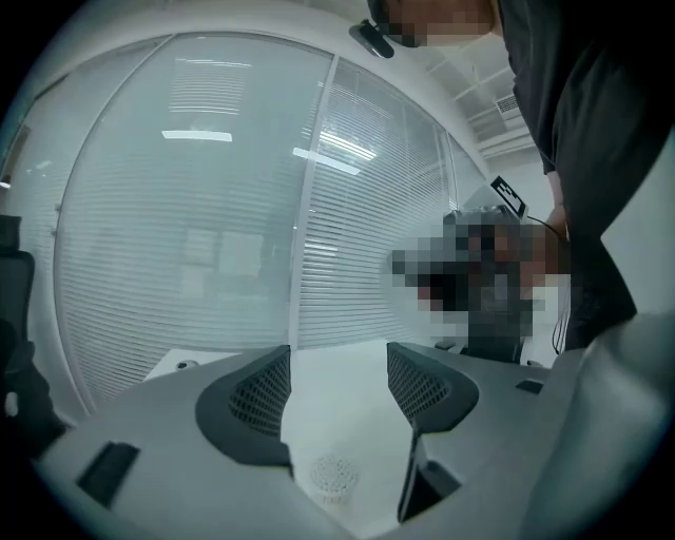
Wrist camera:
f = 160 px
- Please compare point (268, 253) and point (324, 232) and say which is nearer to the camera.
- point (268, 253)
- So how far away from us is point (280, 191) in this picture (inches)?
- 19.2 inches
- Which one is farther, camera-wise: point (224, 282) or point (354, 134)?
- point (354, 134)
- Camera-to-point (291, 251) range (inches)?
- 20.1 inches
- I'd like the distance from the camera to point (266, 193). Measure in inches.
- 18.4 inches
